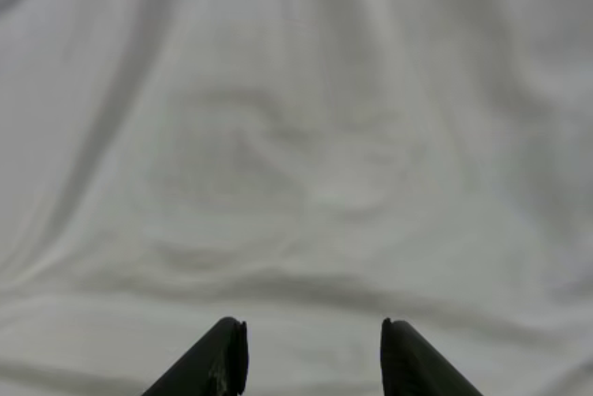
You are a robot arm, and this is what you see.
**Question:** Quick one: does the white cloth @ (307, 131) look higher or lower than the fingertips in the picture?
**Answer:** The white cloth @ (307, 131) is higher in the picture.

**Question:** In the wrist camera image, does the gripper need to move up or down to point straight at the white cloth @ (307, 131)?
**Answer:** Go up.

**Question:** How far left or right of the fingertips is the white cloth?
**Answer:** It comes to 0.3 cm left.

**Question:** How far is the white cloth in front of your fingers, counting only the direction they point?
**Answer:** Close to 9.3 cm.

